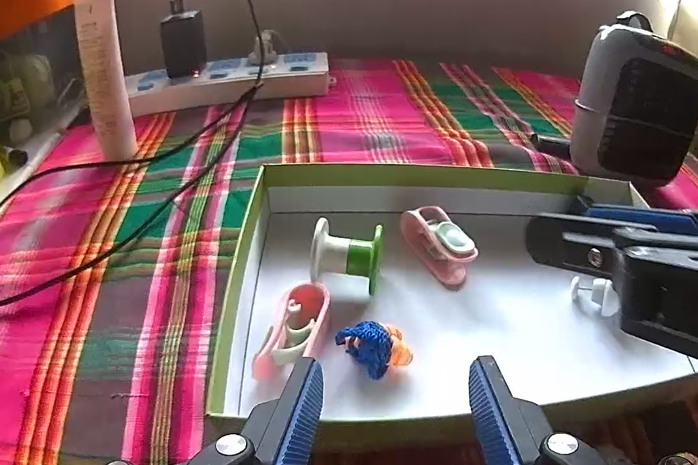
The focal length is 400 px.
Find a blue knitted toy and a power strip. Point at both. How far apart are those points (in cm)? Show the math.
Blue knitted toy: pixel (375, 346), depth ≈ 15.8 cm
Power strip: pixel (295, 75), depth ≈ 34.9 cm
Gap in the image plane ≈ 23.1 cm
Depth gap = 34.9 - 15.8 = 19.1 cm
Total distance = sqrt(gap in the image plane^2 + depth gap^2) = sqrt(23.1^2 + 19.1^2) = 30.0 cm
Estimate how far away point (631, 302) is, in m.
0.07
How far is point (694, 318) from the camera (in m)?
0.06
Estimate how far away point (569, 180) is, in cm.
23.7
